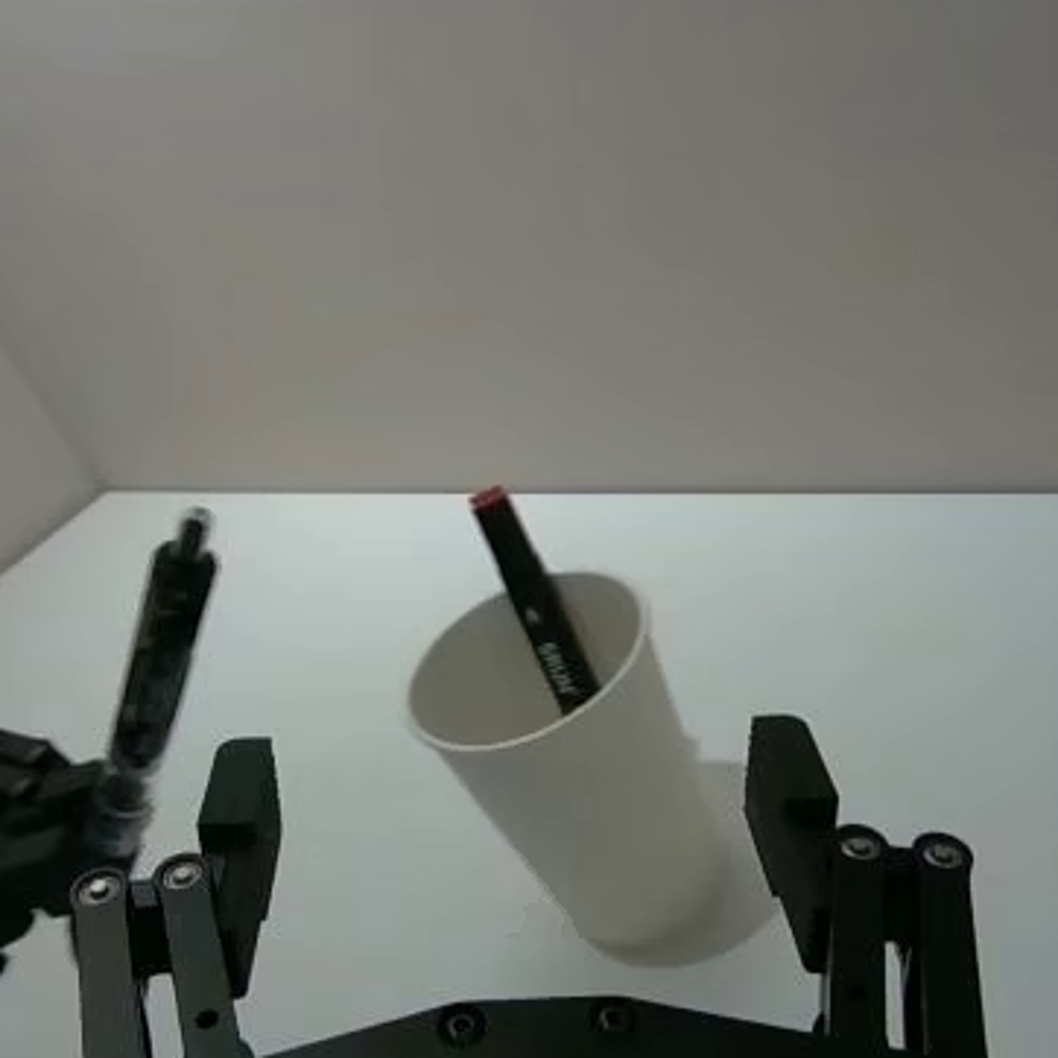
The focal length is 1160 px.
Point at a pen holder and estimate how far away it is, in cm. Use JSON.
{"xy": [591, 790], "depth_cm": 36.0}
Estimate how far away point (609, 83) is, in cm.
52.7
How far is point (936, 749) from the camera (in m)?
0.43
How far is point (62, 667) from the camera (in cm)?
80.8
